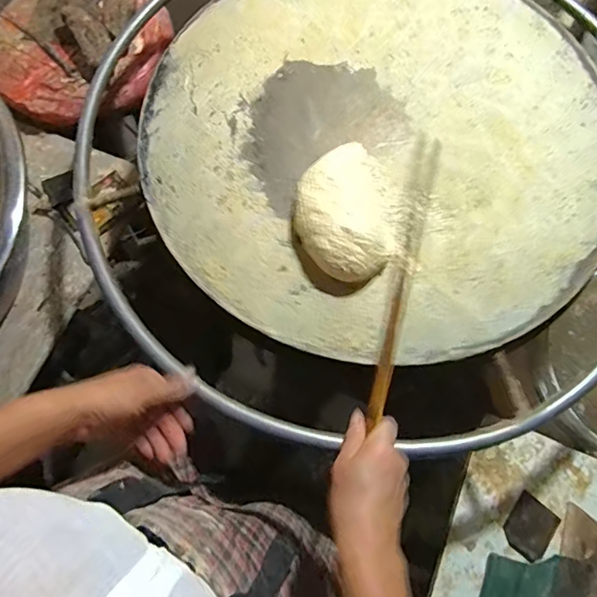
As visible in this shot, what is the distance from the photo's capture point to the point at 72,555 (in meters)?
0.270

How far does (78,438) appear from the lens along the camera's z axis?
18.87 inches

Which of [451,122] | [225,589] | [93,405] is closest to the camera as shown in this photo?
[225,589]

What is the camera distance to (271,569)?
54.5cm

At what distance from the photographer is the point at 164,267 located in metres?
1.450

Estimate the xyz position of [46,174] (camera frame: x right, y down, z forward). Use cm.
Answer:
(-43.2, -22.0, 83.3)

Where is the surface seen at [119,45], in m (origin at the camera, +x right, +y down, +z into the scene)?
(-0.266, -0.381, 0.686)

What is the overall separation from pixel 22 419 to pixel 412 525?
84.7cm

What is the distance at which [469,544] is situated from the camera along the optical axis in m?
0.649

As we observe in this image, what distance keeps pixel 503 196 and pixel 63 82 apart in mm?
735

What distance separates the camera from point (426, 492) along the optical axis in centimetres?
104.8

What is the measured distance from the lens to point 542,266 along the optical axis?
0.544m

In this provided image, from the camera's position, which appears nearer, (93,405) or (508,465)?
(93,405)

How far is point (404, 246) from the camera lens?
21.35 inches

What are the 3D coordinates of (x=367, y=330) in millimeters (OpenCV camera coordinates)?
(80, 33, 536)

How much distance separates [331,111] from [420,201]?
17.4 cm

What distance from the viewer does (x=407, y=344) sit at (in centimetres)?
52.7

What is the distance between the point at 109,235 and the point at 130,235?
558mm

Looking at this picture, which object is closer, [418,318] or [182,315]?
[418,318]

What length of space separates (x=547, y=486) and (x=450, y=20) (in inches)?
26.90

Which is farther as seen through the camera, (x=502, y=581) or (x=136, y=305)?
(x=136, y=305)

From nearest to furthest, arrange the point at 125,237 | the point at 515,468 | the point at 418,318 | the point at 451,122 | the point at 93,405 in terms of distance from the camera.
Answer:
the point at 93,405, the point at 418,318, the point at 451,122, the point at 515,468, the point at 125,237

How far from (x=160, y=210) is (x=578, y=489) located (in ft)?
2.228
